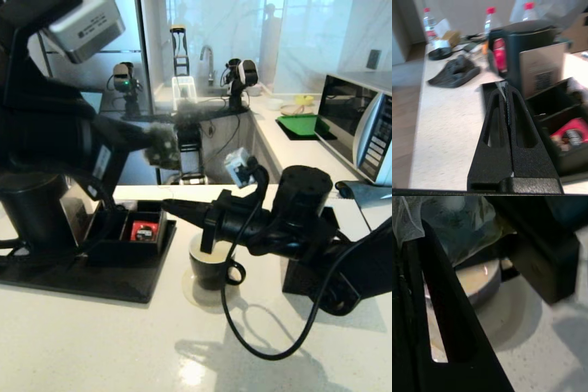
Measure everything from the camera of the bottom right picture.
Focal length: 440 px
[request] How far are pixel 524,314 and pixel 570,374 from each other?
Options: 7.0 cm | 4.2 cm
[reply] 7.0 cm
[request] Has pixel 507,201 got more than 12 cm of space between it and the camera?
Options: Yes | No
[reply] Yes
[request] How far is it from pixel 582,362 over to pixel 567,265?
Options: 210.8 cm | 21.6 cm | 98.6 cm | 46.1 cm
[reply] 21.6 cm
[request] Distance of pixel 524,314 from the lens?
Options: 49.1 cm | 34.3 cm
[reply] 49.1 cm
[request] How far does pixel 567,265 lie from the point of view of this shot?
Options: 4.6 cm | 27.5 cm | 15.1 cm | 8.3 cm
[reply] 27.5 cm
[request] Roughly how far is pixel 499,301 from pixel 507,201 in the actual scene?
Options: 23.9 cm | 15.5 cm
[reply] 23.9 cm
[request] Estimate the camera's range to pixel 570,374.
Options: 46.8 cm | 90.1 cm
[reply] 46.8 cm
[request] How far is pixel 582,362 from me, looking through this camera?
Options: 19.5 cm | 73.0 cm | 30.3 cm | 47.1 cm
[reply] 47.1 cm
